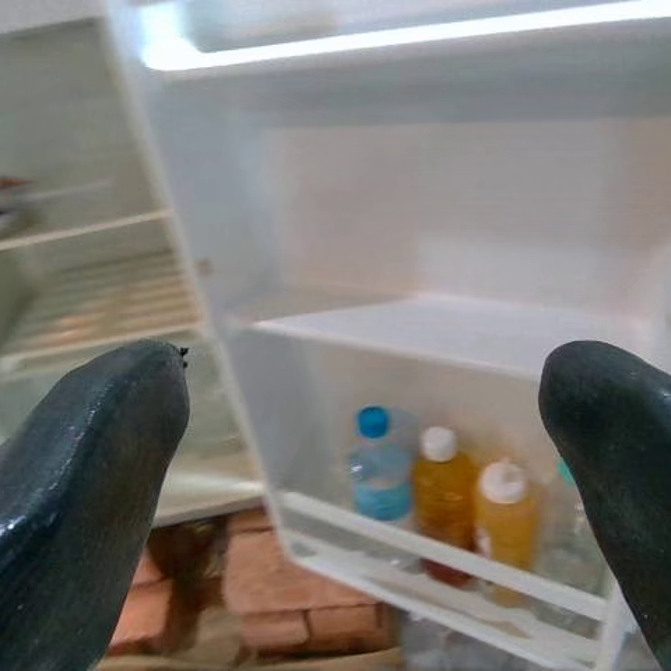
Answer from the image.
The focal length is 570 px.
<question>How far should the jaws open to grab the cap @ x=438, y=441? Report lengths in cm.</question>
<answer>3 centimetres</answer>
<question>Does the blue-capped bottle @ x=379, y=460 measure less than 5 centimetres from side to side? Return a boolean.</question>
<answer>false</answer>
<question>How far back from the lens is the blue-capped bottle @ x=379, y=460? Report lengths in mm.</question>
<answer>553 millimetres</answer>
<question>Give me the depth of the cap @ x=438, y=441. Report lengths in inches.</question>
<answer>20 inches</answer>
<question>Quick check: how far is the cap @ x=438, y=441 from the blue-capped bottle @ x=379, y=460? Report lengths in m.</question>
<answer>0.07 metres</answer>
